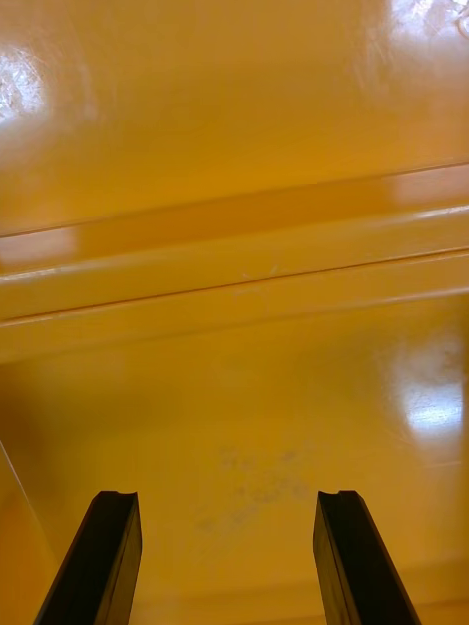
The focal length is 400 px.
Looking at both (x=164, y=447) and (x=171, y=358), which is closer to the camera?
(x=171, y=358)

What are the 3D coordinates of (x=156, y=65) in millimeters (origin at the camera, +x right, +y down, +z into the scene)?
(-32, -100, 158)

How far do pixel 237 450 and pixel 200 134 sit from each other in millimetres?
172

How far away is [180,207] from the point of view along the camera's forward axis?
0.180 metres

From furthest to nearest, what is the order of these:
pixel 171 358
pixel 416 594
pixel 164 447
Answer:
1. pixel 416 594
2. pixel 164 447
3. pixel 171 358

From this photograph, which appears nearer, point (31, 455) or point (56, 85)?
point (56, 85)

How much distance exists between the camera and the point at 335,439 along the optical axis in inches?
9.19

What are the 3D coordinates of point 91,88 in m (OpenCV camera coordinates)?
(-0.059, -0.093, 0.160)

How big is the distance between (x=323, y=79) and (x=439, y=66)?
0.049 meters

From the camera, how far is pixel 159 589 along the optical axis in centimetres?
27.6

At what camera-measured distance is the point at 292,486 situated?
245mm

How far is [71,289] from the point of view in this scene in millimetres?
127

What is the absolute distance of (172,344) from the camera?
20.6 cm

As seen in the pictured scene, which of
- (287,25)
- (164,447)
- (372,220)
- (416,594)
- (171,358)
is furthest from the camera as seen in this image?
(416,594)

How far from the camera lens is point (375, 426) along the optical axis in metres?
0.231

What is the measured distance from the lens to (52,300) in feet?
0.420

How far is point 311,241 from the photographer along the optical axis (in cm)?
12.6

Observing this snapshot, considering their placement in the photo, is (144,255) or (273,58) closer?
(144,255)

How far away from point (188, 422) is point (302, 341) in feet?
0.261

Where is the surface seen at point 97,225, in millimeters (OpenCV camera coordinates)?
(-61, -39, 174)

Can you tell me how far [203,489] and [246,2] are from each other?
249mm

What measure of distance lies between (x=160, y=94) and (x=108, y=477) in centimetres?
21.0

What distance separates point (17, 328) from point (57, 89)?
0.102 meters
